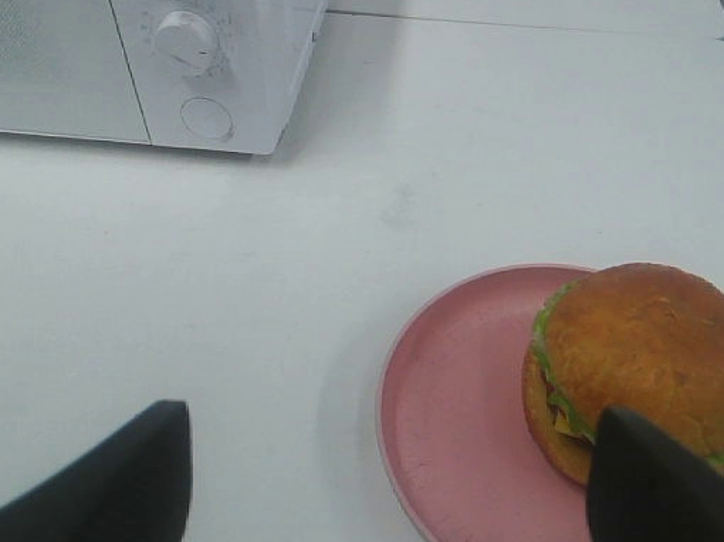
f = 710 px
Input: What is the camera-frame offset (left/right, up/down, forward/back) of the burger @ x=642, y=338 relative to the timer knob @ x=185, y=37?
Output: right 9.3 in, then down 6.8 in, then back 4.8 in
Input: In comparison to the round button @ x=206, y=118, how is the burger placed relative to the camera: closer or farther?
Output: closer
Input: Hey, how would you shift the timer knob @ x=185, y=37 so it ends up where the pink plate @ x=477, y=488 is? Use the camera's left/right, up/down and forward/back.
Output: right 6.7 in, then down 10.1 in, then back 2.5 in
Input: Is the round button too wide for fingers limited to a 2.1 in opening? Answer yes or no.
Output: no
